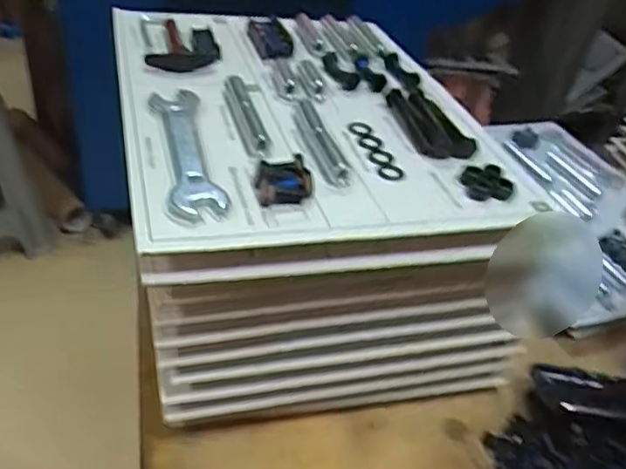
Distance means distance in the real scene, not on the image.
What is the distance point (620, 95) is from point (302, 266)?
2.587 metres

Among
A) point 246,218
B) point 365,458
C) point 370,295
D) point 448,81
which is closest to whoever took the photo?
point 246,218

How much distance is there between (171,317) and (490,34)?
6.384 ft

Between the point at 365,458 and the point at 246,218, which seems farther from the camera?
the point at 365,458

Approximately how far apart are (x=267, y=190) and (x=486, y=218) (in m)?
0.143

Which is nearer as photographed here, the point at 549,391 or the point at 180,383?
the point at 180,383

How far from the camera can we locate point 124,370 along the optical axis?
5.231 feet

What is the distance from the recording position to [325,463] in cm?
43.1

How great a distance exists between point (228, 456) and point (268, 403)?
0.049m

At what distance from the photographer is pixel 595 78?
7.502 ft

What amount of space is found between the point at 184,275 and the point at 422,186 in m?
0.176

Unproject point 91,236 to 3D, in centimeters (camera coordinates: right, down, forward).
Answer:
(-63.6, 0.6, 172.0)

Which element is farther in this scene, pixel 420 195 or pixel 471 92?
pixel 471 92

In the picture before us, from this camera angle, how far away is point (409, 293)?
405mm

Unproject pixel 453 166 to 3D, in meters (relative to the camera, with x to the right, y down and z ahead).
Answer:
(0.102, -0.049, 0.435)

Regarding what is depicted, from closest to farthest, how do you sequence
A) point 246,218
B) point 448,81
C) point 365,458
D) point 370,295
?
point 246,218 → point 370,295 → point 365,458 → point 448,81

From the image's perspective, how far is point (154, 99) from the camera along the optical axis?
431 mm

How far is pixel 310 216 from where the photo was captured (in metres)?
0.358

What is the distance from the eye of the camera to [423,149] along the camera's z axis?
17.37 inches

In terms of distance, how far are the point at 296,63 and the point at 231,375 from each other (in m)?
0.290

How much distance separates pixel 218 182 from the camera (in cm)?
35.9

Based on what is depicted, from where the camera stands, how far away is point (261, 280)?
13.69 inches

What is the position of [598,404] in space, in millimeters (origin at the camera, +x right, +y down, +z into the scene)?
(212, 127, 445)
